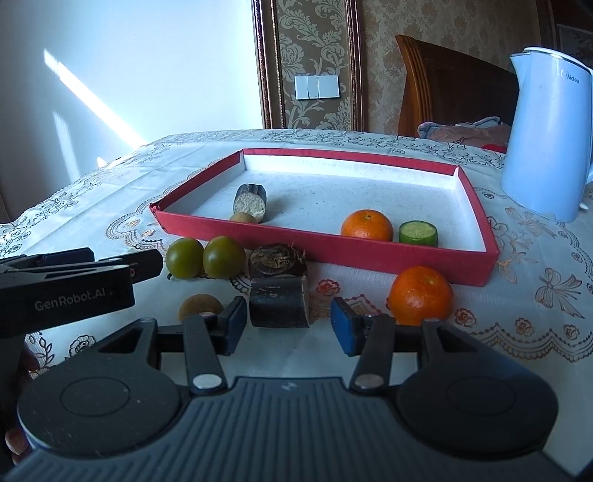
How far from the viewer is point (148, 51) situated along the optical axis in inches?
28.08

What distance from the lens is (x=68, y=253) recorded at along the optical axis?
0.565 ft

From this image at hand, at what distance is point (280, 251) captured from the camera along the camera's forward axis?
0.204 meters

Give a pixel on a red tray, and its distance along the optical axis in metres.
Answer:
[325, 243], 0.204 metres

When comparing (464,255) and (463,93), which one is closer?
(464,255)

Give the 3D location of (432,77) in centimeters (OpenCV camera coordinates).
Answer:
(64.5, -70.2, 96.3)

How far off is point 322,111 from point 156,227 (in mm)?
856

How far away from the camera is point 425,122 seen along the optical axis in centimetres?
101.1

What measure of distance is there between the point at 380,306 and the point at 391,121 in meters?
1.176

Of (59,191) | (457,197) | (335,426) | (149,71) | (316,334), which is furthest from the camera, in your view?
(149,71)

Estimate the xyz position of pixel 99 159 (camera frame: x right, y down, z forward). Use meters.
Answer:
(-0.719, -0.286, 0.843)

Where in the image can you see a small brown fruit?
[243,217]

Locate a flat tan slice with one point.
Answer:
(200, 306)

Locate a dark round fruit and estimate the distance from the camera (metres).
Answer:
(276, 259), 0.196 metres

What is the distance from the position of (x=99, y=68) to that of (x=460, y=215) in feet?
3.651

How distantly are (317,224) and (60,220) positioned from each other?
421mm

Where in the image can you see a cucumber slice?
(418,233)

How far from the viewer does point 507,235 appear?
226 millimetres

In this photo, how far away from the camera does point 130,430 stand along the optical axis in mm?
36

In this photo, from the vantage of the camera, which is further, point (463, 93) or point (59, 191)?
point (463, 93)

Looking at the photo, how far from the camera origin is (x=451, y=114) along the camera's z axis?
1059 millimetres

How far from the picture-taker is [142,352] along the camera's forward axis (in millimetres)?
63

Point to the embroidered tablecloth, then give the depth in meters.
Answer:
[111, 207], 0.363 meters
